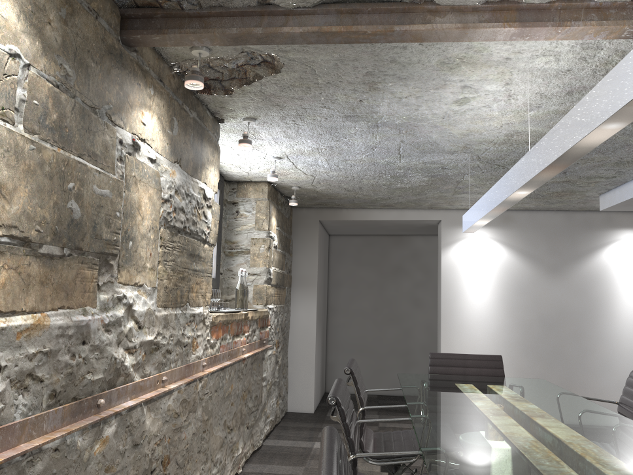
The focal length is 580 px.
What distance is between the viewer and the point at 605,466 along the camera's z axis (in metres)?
1.67

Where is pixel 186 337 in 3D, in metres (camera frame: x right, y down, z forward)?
(-0.61, 0.47, 2.72)

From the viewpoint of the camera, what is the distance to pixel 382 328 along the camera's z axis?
736 cm

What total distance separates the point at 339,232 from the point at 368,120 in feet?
13.7

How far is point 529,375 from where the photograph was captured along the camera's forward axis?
5.83 meters

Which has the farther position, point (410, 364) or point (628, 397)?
point (410, 364)

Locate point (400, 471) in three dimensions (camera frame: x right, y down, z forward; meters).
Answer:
(0.41, 1.15, 2.84)

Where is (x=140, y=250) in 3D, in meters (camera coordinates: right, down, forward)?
(-0.67, 0.05, 2.21)

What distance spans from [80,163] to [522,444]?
5.44ft

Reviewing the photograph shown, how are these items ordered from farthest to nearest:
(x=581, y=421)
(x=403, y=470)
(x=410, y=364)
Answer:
(x=410, y=364) > (x=403, y=470) > (x=581, y=421)

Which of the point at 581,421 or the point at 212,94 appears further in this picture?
the point at 212,94

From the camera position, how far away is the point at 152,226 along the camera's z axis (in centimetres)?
233

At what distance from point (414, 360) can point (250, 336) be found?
3669 millimetres

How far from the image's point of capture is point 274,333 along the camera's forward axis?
5120 mm

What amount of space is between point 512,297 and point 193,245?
161 inches

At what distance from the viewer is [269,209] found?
192 inches

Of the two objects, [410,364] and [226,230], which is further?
[410,364]

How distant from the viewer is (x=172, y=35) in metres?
2.01

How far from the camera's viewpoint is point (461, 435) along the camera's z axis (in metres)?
2.01

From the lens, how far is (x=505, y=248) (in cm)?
599

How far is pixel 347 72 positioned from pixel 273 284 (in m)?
2.84

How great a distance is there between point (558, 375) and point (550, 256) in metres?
1.19

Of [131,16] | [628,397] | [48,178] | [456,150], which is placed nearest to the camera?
[48,178]
